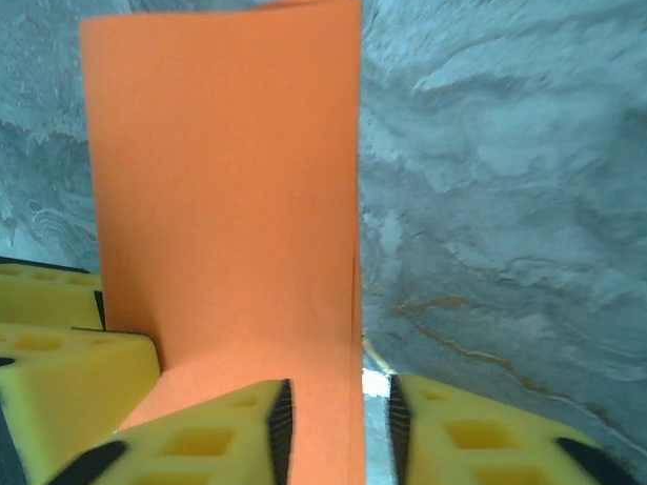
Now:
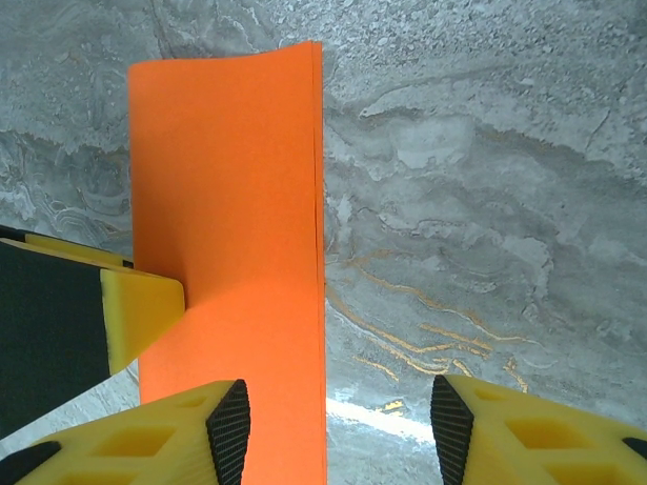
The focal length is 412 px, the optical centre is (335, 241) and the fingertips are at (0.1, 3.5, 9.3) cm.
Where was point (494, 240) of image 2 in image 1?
out of view
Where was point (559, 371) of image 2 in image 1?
out of view
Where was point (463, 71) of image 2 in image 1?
[605, 6]
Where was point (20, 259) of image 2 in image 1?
out of view
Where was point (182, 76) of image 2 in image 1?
[156, 37]
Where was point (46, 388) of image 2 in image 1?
out of view
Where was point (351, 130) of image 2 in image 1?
[401, 114]
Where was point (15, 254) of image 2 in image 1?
out of view
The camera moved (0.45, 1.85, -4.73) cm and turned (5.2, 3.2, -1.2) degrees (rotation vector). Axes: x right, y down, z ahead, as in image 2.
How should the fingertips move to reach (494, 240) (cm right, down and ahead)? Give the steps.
Same point in image 1: out of view, so can't triangulate
Depth by eye ≈ 12.1 cm
Right of the camera = (x - centre x) × depth / focal length = (494 - 335) × 12.1 / 412 = 4.7 cm
Down from the camera = (y - centre y) × depth / focal length = (240 - 241) × 12.1 / 412 = 0.0 cm
Offset = (right, down, depth) - fingertips = (4.7, 0.0, 12.1) - (0.1, 3.5, 9.3) = (4.6, -3.5, 2.8) cm
Is that point where the fingertips would close? no
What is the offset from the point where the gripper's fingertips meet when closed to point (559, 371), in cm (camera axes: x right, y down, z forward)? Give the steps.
Same point in image 1: out of view, so can't triangulate
Depth by eye ≈ 11.3 cm
Right of the camera = (x - centre x) × depth / focal length = (559 - 335) × 11.3 / 412 = 6.1 cm
Down from the camera = (y - centre y) × depth / focal length = (371 - 241) × 11.3 / 412 = 3.6 cm
Offset = (right, down, depth) - fingertips = (6.1, 3.6, 11.3) - (0.1, 3.5, 9.3) = (6.0, 0.1, 2.0) cm
Is that point where the fingertips would close? no
